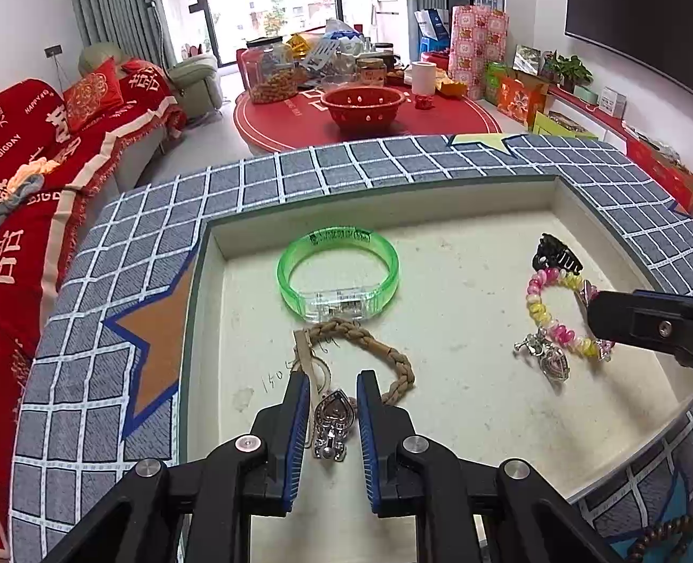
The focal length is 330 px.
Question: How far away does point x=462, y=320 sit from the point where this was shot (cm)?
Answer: Roughly 18.1 centimeters.

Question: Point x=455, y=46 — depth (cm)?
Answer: Roughly 186.7 centimeters.

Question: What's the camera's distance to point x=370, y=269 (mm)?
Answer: Roughly 212 millimeters.

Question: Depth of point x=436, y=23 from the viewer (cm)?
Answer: Roughly 214.6 centimeters.

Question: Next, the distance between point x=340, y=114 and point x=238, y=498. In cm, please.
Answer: Roughly 67.7 centimeters.

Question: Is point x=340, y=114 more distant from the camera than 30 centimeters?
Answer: Yes.

